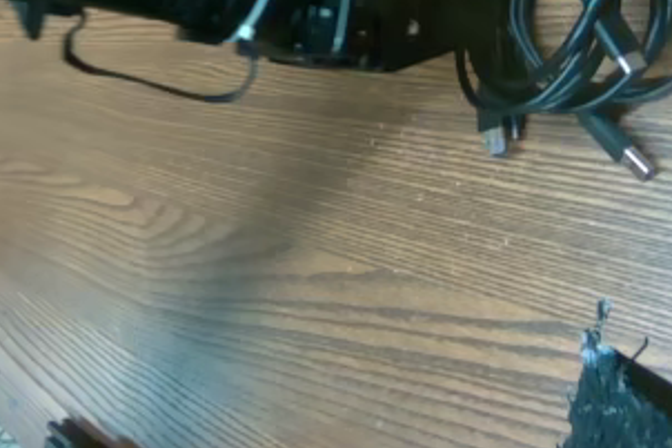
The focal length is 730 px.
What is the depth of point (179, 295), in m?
0.53
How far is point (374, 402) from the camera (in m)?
0.39
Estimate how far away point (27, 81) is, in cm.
77.1
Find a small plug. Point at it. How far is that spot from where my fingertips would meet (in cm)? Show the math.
Where the fingertips would meet: pixel (268, 384), depth ≈ 9.5 cm
Small plug: pixel (619, 148), depth ≈ 31.1 cm
Ahead = object depth - fingertip depth = 31.1 - 9.5 = 21.6 cm
Right of the fingertips ≈ 15.1 cm
Down from the fingertips ≈ -2.2 cm
Total distance = √(ahead² + right² + down²) = √(21.6² + 15.1² + (-2.2)²) = 26.4 cm
